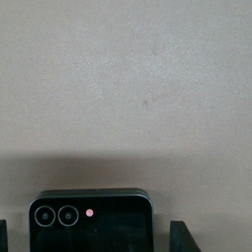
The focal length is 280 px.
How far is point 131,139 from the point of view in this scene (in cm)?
17.0

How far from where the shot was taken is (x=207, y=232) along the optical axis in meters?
0.174

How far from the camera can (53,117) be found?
16.7 centimetres

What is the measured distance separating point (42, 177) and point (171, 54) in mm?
110

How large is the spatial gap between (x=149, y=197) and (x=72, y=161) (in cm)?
5.1

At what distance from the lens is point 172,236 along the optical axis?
145 millimetres

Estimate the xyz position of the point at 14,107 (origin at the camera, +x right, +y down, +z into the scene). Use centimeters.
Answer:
(-6.9, -1.1, 16.5)

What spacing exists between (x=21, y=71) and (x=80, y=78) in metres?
0.037

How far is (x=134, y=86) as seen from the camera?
0.170m

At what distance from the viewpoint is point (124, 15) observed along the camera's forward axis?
16.9cm

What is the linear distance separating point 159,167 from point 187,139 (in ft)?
0.081

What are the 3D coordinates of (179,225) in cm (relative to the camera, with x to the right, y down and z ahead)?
(2.7, 5.1, 14.4)

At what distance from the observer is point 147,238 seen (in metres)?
0.158

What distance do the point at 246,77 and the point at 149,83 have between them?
60mm

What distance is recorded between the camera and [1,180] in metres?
0.166

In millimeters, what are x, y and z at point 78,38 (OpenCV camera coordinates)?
(-29, -54, 167)

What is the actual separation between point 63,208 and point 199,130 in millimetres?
93

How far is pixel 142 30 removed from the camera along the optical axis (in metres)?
0.169
